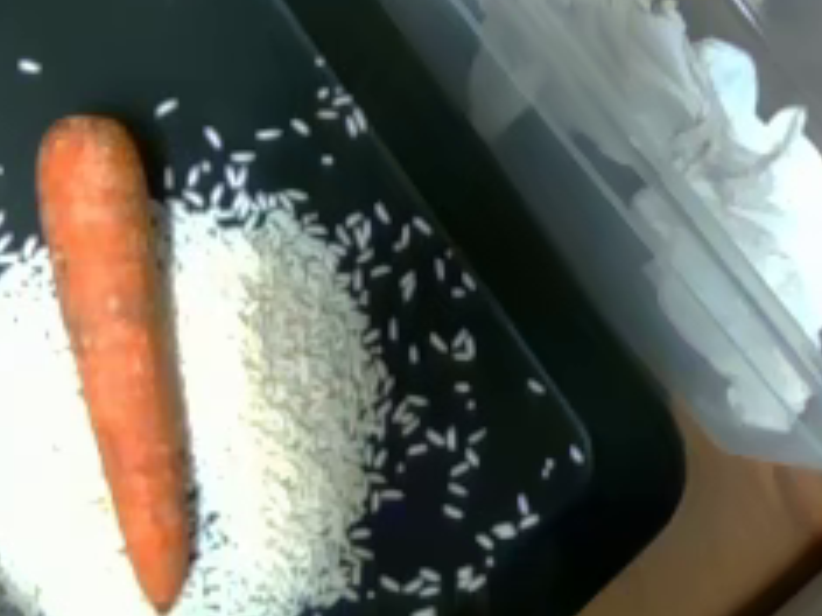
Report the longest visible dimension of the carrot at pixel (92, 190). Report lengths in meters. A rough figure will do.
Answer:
I'd say 0.13 meters.
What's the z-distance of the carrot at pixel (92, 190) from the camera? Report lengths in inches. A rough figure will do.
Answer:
Approximately 11 inches.
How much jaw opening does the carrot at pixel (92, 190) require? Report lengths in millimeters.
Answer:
23 millimeters, roughly.
